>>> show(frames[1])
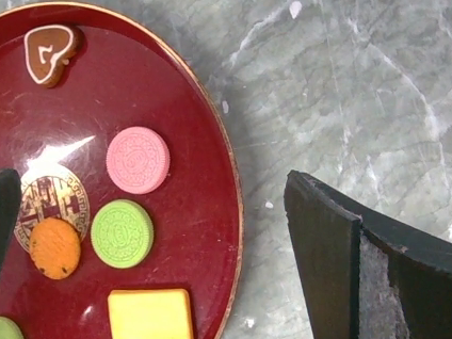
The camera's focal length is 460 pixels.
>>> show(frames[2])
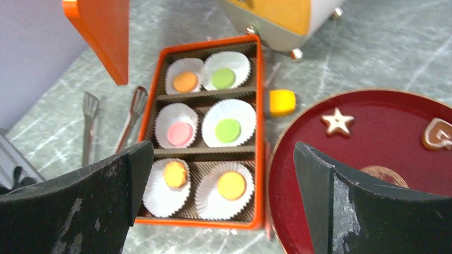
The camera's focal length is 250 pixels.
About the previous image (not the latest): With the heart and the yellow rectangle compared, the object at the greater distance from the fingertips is the heart.
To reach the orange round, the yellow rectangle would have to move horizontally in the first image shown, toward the left.
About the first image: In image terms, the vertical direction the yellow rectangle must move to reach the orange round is up.
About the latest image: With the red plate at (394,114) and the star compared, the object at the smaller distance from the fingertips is the star.
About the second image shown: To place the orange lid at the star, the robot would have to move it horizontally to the right in the image.
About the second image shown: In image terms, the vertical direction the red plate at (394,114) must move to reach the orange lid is up.
